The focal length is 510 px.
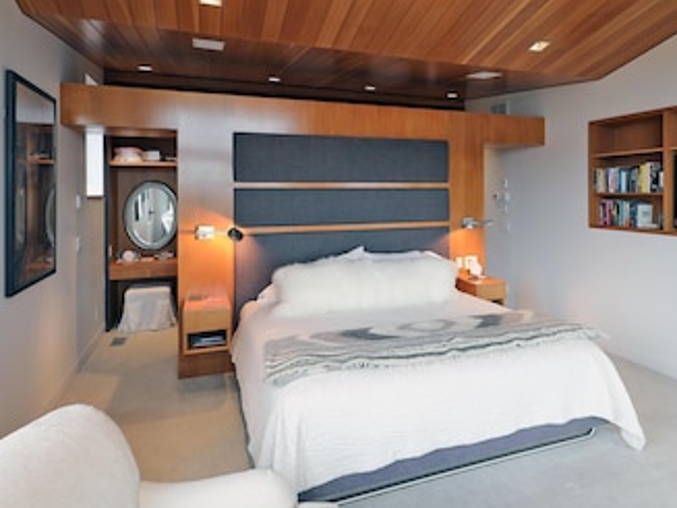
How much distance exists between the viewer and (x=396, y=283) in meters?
4.00

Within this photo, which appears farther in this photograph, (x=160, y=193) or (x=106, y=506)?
(x=160, y=193)

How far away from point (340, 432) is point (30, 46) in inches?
114

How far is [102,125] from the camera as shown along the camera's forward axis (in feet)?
13.4

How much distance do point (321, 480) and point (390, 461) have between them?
1.06ft

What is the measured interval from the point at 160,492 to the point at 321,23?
2794 mm

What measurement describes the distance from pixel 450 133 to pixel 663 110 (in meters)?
1.78

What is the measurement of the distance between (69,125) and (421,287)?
292 centimetres

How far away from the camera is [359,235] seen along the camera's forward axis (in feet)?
15.3

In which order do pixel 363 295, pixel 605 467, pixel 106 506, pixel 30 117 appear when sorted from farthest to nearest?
pixel 363 295
pixel 30 117
pixel 605 467
pixel 106 506

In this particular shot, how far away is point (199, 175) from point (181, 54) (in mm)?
993

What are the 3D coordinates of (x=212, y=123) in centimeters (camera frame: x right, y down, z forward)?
(-96, -106, 414)

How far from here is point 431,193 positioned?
189 inches

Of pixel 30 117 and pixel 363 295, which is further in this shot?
pixel 363 295

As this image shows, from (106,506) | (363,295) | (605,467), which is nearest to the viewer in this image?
(106,506)

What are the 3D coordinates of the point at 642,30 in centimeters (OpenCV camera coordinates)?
(228, -167, 338)

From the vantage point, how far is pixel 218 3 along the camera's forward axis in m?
3.11

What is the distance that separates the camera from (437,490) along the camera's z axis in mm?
2603

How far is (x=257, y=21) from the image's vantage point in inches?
131

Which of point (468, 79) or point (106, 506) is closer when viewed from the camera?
point (106, 506)

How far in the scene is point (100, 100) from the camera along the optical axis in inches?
157

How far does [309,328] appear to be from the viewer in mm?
3388

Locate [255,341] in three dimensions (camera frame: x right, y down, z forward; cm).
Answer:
(-47, 51, 332)
